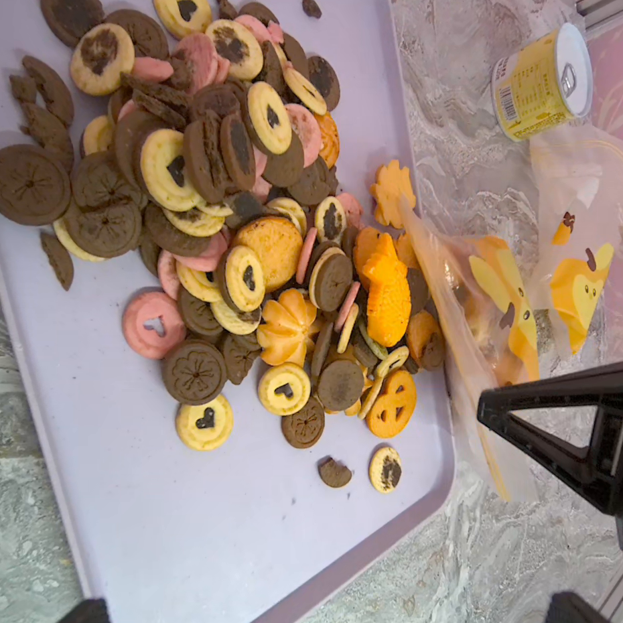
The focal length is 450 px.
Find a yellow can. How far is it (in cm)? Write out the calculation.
Pixel: (543, 81)
Edges: (494, 102), (589, 63)
Size in pixels = sqrt((589 - 494)**2 + (102 - 63)**2) = 103 px
Real size ~ 9.2 cm
Distance from the camera = focal length * real size / size in pixels = 450 * 9.2 / 103 = 40.2 cm
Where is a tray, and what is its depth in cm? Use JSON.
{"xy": [212, 542], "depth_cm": 24.1}
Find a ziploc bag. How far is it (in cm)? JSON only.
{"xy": [467, 265], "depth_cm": 33.3}
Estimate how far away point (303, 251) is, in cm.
24.5
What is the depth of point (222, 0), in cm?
24.5
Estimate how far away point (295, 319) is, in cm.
24.9
